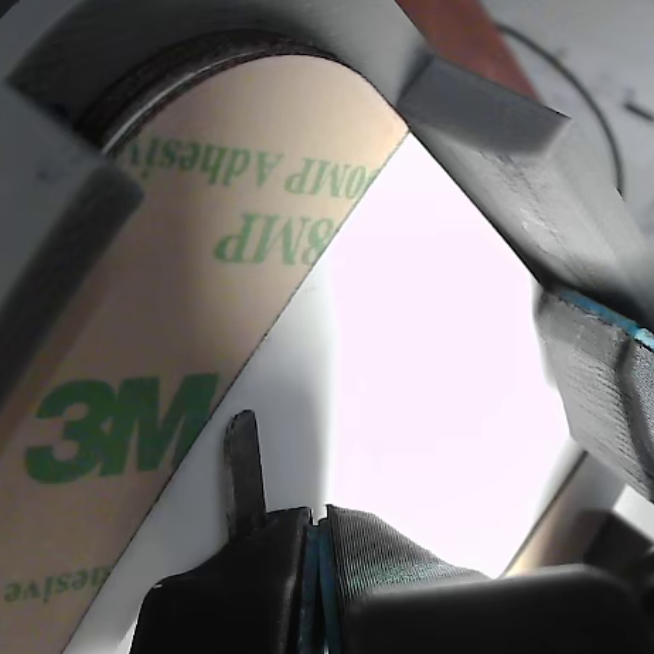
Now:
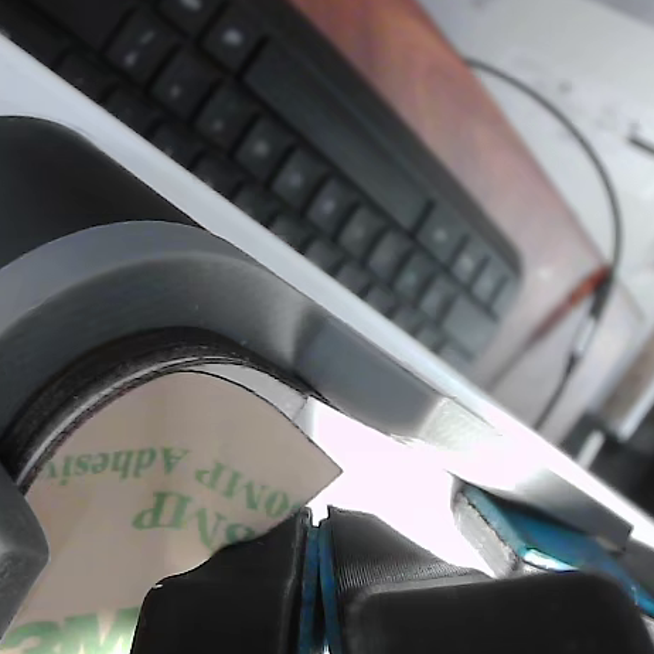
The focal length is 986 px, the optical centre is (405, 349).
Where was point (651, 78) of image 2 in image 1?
[648, 45]
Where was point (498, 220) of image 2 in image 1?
hidden
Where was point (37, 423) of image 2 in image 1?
[122, 101]
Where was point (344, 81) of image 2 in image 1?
hidden
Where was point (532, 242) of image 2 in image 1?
hidden
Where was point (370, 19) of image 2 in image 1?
out of view
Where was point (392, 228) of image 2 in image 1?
hidden
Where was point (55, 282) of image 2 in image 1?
out of view
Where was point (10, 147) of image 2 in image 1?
out of view
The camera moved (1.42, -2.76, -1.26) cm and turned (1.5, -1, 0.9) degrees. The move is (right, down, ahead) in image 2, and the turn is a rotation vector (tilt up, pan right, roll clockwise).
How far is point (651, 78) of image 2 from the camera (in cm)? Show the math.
Match in image 1: (648, 45)
Lens distortion: too large to triangulate
Depth by eye ≈ 187.9 cm
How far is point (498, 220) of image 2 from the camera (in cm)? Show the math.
Match in image 1: hidden, so can't triangulate
Depth by eye ≈ 73.0 cm
